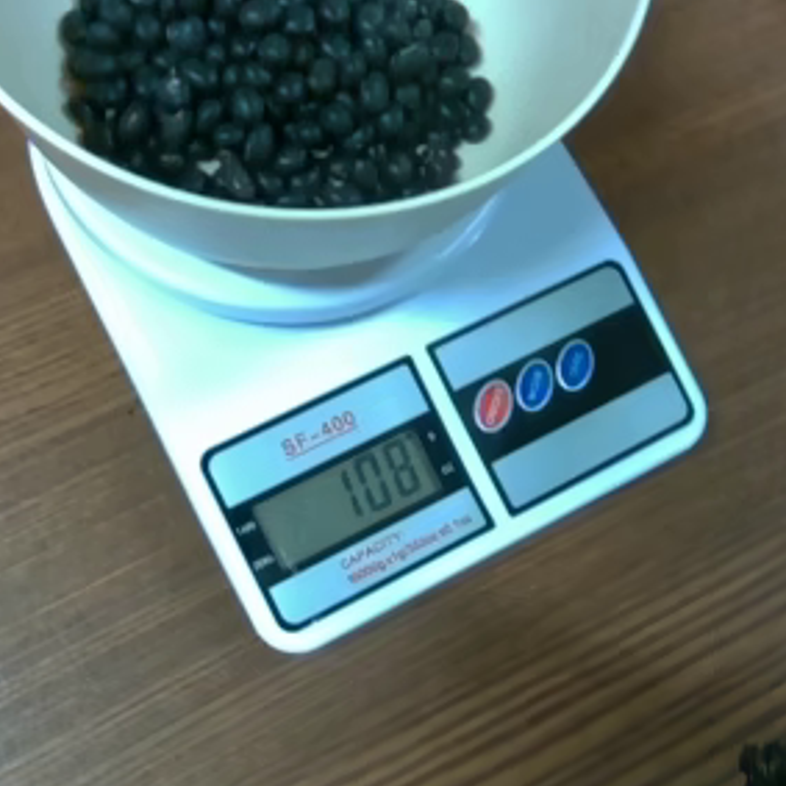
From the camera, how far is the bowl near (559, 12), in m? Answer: 0.236 metres
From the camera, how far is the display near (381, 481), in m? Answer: 0.255 metres
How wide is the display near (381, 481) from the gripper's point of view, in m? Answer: 0.020 metres
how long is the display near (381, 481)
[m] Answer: 0.051 metres
